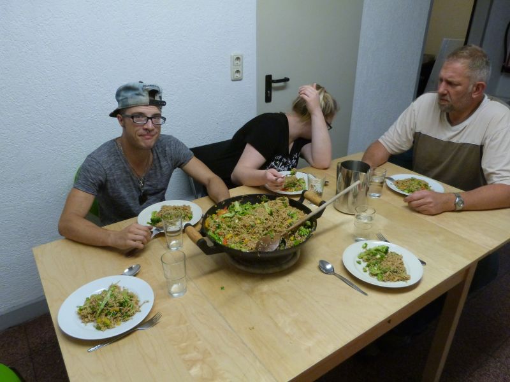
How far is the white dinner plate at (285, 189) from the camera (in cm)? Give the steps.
Opposite edges: (264, 186), (308, 186)
True size: about 20.2 cm
Apparent size = 308 - 264 = 44 px
Focal length: about 370 px
Depth = focal length * true size / apparent size = 370 * 20.2 / 44 = 169.9 cm
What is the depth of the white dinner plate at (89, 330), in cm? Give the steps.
Opposite edges: (57, 324), (153, 292)
True size: about 27.9 cm
Apparent size = sqrt((153 - 57)^2 + (324 - 292)^2) = 101 px
Depth = focal length * true size / apparent size = 370 * 27.9 / 101 = 102.2 cm
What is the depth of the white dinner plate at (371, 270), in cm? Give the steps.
Opposite edges: (341, 257), (423, 271)
True size: about 26.8 cm
Apparent size = sqrt((423 - 341)^2 + (271 - 257)^2) = 83 px
Depth = focal length * true size / apparent size = 370 * 26.8 / 83 = 119.5 cm
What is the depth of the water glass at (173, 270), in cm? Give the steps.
Opposite edges: (172, 250), (175, 297)
True size: about 13.3 cm
Apparent size = sqrt((175 - 172)^2 + (297 - 250)^2) = 47 px
Depth = focal length * true size / apparent size = 370 * 13.3 / 47 = 104.7 cm
